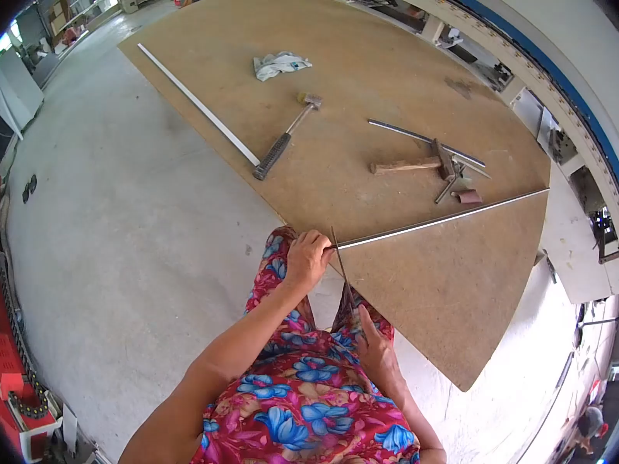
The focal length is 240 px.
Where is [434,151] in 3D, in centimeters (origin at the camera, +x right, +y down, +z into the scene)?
(34.7, -22.4, 57.7)

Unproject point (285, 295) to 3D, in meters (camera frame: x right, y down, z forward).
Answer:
(-0.043, 0.113, 0.414)

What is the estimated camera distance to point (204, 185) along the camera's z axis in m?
1.084

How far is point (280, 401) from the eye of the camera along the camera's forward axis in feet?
0.716

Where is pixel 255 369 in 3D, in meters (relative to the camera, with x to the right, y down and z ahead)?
(-0.096, 0.244, 0.366)

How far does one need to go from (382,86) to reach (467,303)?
69.7 centimetres

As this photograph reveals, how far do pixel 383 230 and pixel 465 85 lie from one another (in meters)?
0.820

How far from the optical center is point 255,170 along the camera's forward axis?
51.3 cm

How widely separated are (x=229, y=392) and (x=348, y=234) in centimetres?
38.1

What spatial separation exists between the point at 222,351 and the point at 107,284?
1.072m

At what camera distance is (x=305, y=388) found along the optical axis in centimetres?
26.4

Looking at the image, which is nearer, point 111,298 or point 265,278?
point 265,278

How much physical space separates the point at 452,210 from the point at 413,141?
22.1cm

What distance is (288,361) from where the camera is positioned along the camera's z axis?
36.7 centimetres

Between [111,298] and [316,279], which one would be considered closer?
[316,279]

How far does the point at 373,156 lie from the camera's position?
568 mm

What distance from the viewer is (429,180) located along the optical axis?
1.855ft

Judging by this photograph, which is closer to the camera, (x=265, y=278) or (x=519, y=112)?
(x=265, y=278)

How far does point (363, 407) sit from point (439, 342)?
11.87 inches

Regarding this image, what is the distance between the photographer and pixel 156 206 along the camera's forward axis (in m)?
1.040

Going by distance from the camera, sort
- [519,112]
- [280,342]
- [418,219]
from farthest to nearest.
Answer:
[519,112] > [418,219] > [280,342]

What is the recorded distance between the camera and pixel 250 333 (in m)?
0.356

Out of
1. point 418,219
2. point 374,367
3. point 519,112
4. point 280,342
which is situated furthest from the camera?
point 519,112
